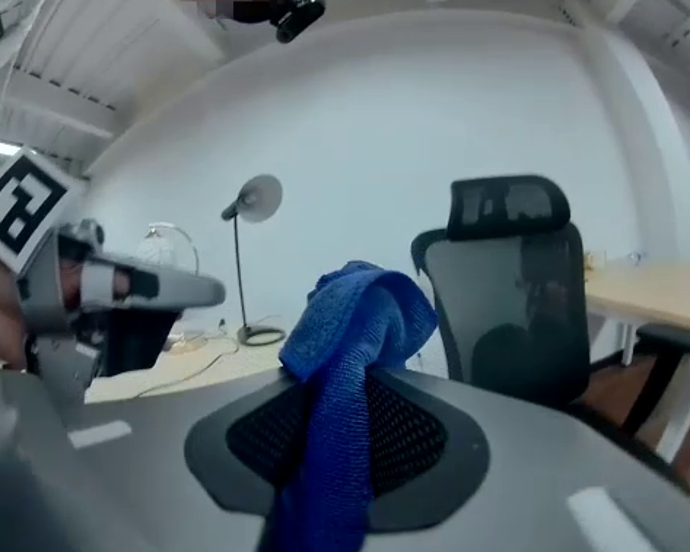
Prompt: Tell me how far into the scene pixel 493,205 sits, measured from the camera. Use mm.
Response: 435 millimeters, roughly.

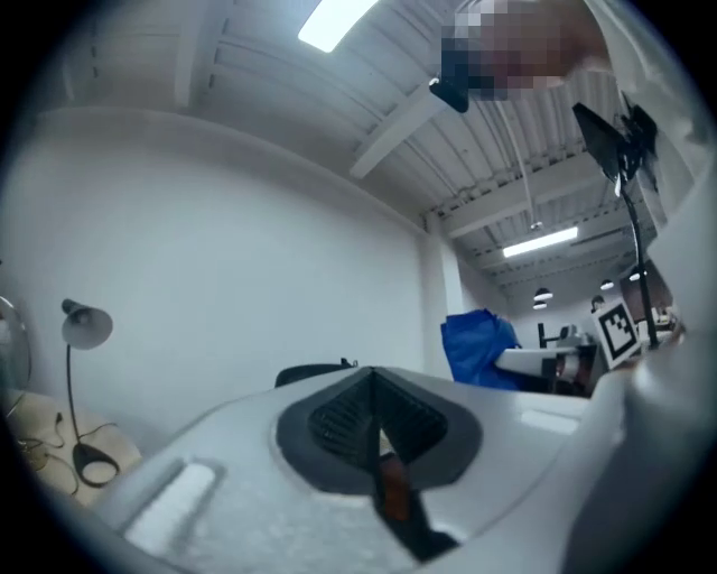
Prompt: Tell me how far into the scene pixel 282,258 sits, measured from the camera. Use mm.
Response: 908 millimeters, roughly.

